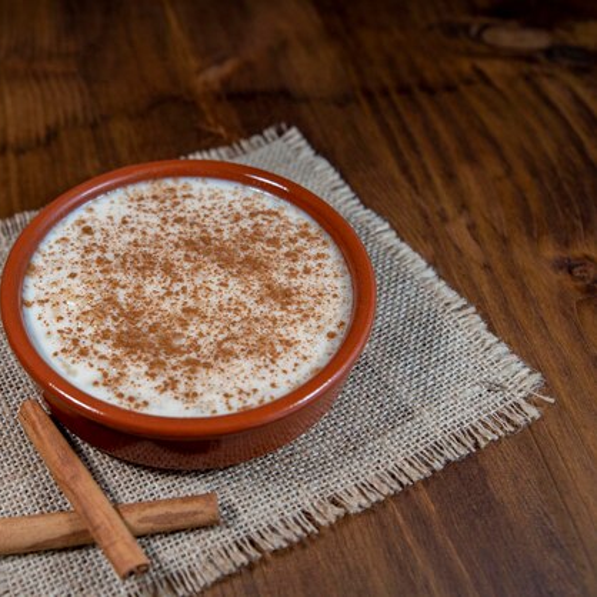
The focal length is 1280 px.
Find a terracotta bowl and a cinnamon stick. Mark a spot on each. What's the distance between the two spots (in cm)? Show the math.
Terracotta bowl: at (200, 429), depth ~ 41.4 cm
Cinnamon stick: at (79, 533), depth ~ 42.7 cm
Offset across the image ~ 5.4 cm
Depth offset = 42.7 - 41.4 = 1.3 cm
Total distance = sqrt(offset across the image**2 + depth offset**2) = sqrt(5.4**2 + 1.3**2) = 5.6 cm
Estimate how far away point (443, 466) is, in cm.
45.0
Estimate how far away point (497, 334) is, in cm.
49.2
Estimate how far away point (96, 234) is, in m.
0.492
